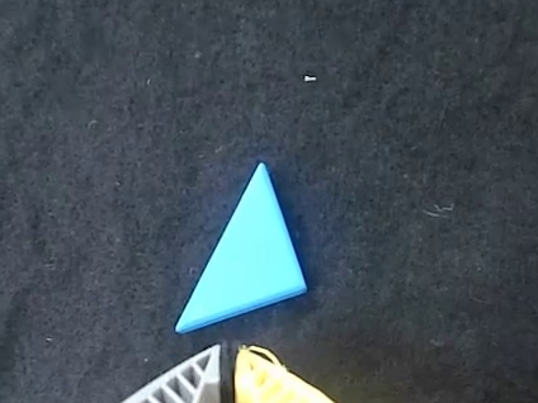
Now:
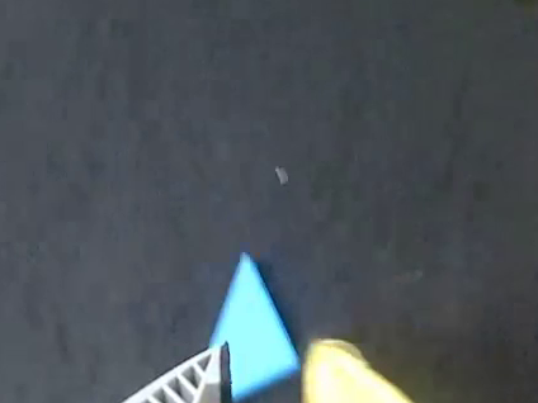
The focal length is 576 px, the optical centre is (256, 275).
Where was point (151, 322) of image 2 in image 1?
[147, 222]
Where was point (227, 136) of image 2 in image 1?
[256, 25]
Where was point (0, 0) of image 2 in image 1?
out of view
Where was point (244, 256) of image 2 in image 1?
[259, 168]
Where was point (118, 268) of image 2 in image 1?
[116, 157]
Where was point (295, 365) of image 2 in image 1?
[301, 286]
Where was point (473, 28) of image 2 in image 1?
out of view
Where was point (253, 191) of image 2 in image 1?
[277, 92]
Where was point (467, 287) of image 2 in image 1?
[497, 226]
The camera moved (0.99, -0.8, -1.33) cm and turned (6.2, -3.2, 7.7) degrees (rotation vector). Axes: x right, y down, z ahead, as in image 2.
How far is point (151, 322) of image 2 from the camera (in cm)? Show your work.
Same point in image 1: (147, 222)
Lens distortion: small
Corrected for the turn = (147, 222) rotated by (-6.2, 3.2, -7.7) degrees = (178, 297)
Shift in x = 178 - 151 = 27 px
Pixels from centre = 178 - 256 = -78 px
Depth = (focal length * move right - pixels from centre * move ahead) / shift = (576 * 0.99 - (-78) * (-1.33)) / 27 = (570.24 - 103.74) / 27 = 466.5 / 27 = 17.3 cm
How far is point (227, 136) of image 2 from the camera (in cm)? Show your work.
Same point in image 1: (256, 25)
Lens distortion: small
Corrected for the turn = (256, 25) rotated by (-6.2, 3.2, -7.7) degrees = (259, 96)
Shift in y = 96 - 136 = -40 px
Pixels from centre = 96 - 275 = -179 px
Depth = (focal length * move down - pixels from centre * move ahead) / shift = (576 * (-0.8) - (-179) * (-1.33)) / (-40) = (-460.8 - 238.07) / (-40) = -698.87 / (-40) = 17.5 cm
